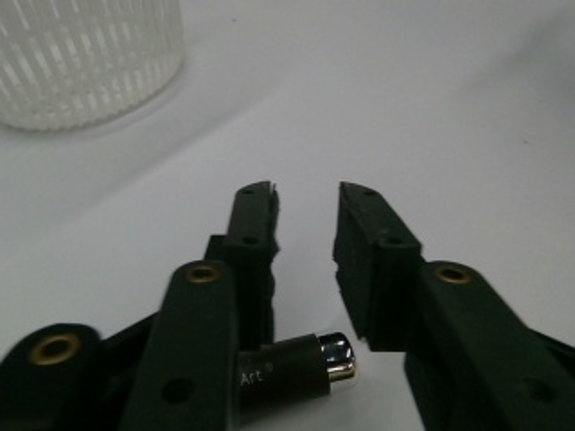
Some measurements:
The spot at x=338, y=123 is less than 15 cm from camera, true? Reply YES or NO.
NO
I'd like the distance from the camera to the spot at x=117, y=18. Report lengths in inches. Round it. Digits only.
7
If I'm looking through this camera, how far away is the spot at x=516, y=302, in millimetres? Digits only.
156
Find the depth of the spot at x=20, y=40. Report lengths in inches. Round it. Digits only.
6
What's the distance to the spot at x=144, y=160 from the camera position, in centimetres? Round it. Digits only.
19
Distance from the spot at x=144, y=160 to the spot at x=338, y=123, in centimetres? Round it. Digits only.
11
